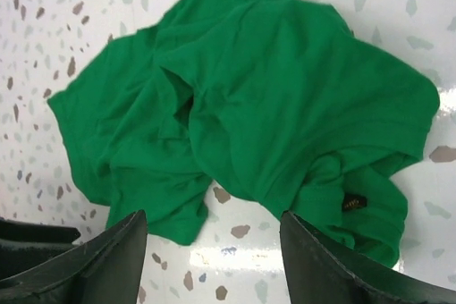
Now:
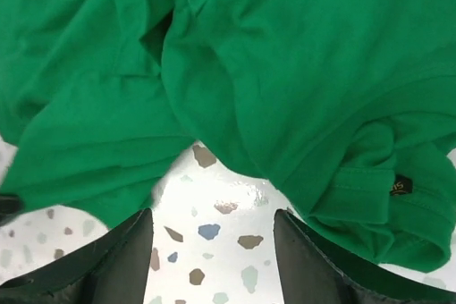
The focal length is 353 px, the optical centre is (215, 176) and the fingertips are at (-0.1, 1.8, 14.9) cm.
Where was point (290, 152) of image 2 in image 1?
[264, 178]
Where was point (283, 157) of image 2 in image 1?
[260, 181]
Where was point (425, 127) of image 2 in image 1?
[361, 157]
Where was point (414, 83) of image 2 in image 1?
[343, 128]
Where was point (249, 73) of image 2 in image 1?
[237, 129]
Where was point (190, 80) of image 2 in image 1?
[205, 137]
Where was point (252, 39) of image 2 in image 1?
[236, 108]
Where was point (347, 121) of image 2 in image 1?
[301, 154]
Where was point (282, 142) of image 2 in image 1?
[259, 172]
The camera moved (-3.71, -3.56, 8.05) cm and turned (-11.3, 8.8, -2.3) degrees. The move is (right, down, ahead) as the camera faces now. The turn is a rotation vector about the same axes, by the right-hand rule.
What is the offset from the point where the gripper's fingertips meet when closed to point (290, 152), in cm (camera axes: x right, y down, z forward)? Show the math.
Same point in image 1: (264, 178)
Lens distortion: small
Corrected for the turn = (264, 178) rotated by (11.3, -8.8, 2.3) degrees = (211, 109)
Parallax in x = 211 - 290 = -79 px
Pixels from centre = 211 - 215 = -4 px
Depth = (focal length * move right - pixels from centre * move ahead) / parallax = (353 * (-3.71) - (-4) * 8.05) / (-79) = (-1309.63 - (-32.2)) / (-79) = -1277.43 / (-79) = 16.2 cm
Right of the camera = (x - centre x) * depth / focal length = (290 - 215) * 16.2 / 353 = 3.4 cm
Down from the camera = (y - centre y) * depth / focal length = (152 - 176) * 16.2 / 353 = -1.1 cm
Offset = (right, down, depth) - fingertips = (3.4, -1.1, 16.2) - (-0.1, 1.8, 14.9) = (3.5, -2.9, 1.3) cm
Is that point where the fingertips would close? no
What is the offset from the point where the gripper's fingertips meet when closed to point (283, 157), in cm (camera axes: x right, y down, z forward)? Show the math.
Same point in image 1: (260, 181)
Lens distortion: small
Corrected for the turn = (260, 181) rotated by (11.3, -8.8, 2.3) degrees = (207, 112)
Parallax in x = 207 - 283 = -76 px
Pixels from centre = 207 - 215 = -8 px
Depth = (focal length * move right - pixels from centre * move ahead) / parallax = (353 * (-3.71) - (-8) * 8.05) / (-76) = (-1309.63 - (-64.4)) / (-76) = -1245.23 / (-76) = 16.4 cm
Right of the camera = (x - centre x) * depth / focal length = (283 - 215) * 16.4 / 353 = 3.2 cm
Down from the camera = (y - centre y) * depth / focal length = (157 - 176) * 16.4 / 353 = -0.9 cm
Offset = (right, down, depth) - fingertips = (3.2, -0.9, 16.4) - (-0.1, 1.8, 14.9) = (3.3, -2.7, 1.5) cm
Is that point where the fingertips would close? no
